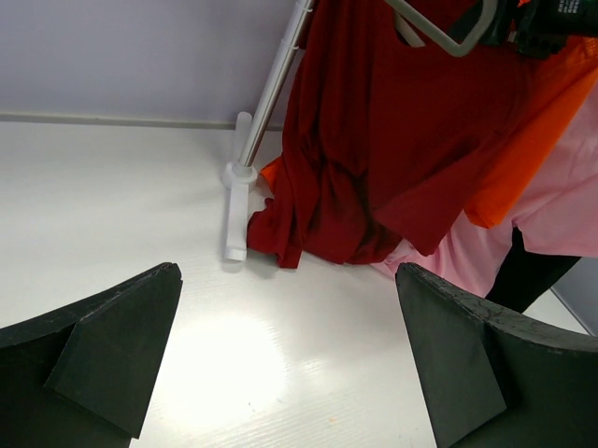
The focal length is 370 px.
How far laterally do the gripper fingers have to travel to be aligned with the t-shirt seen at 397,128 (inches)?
right by 5.6
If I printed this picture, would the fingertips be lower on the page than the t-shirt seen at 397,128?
yes
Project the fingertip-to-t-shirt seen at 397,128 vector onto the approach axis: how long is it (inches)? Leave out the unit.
13.8
